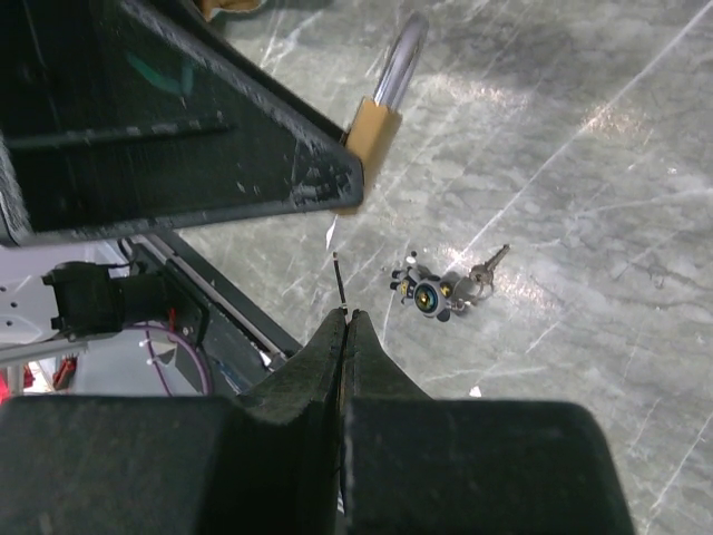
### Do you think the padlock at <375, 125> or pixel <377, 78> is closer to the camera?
The padlock at <375, 125> sits closer.

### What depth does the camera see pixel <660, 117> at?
About 228 millimetres from the camera.

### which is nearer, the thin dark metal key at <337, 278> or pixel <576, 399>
Closer: pixel <576, 399>

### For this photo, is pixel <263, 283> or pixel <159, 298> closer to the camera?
Pixel <263, 283>, it seems.

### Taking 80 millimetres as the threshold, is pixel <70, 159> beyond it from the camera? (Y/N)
Y

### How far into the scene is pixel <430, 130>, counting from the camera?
316 millimetres from the camera.

